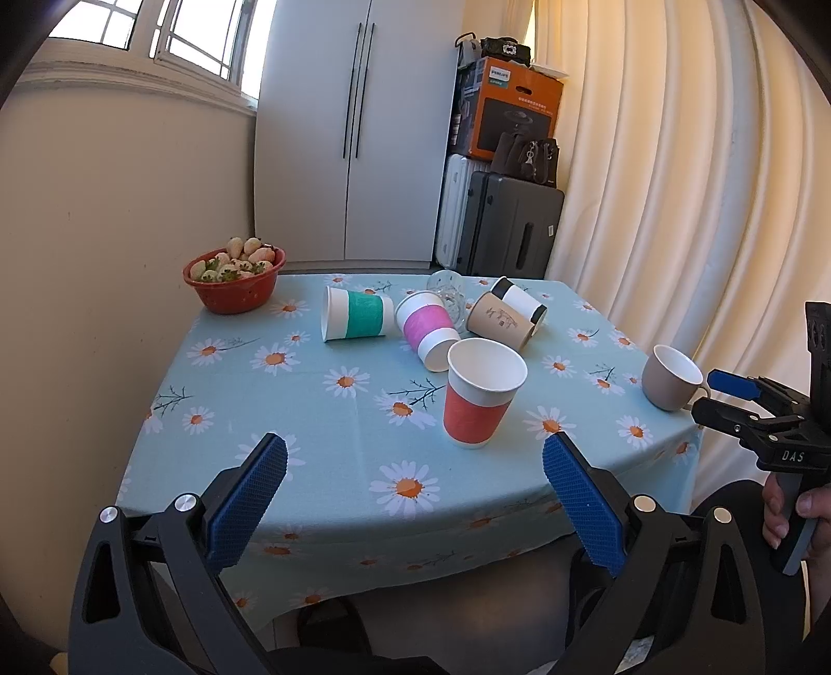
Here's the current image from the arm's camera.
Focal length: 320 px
Query: Would panning the wrist camera slightly left bring the beige mug nearer the image centre?
Result: no
Query: Printed on a clear overhead transparency and flipped over, which side of the green-sleeved cup at (x=356, y=313) would the beige mug show up on, left or right?
Result: left
Query: If a photographer sorted just the red-sleeved paper cup at (x=481, y=395) and the black-and-white cup at (x=522, y=300) into near and far layers, would the red-sleeved paper cup at (x=481, y=395) go in the background or the foreground?
Result: the foreground
